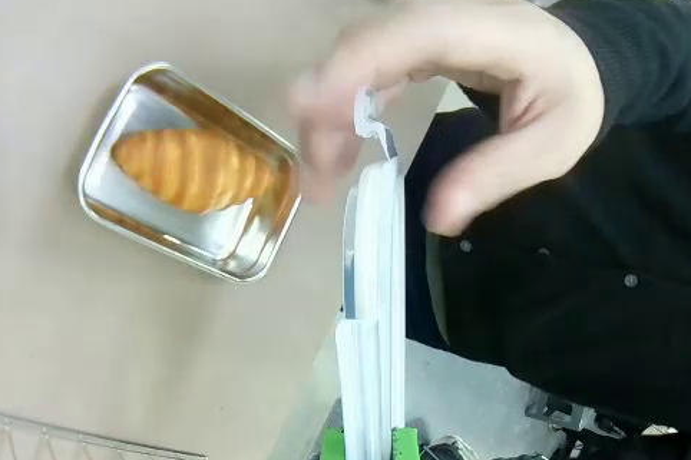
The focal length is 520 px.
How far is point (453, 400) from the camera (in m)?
2.65
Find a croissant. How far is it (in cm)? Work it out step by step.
Pixel: (197, 171)
Edge pixels: (192, 129), (192, 211)
Size in pixels = 211 - 129 = 82 px
True size: about 6.7 cm
Depth = focal length * true size / size in pixels = 520 * 6.7 / 82 = 42.5 cm
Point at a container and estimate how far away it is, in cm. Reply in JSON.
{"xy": [231, 242], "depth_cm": 48.2}
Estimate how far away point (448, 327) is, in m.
0.65
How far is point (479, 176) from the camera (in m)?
0.19
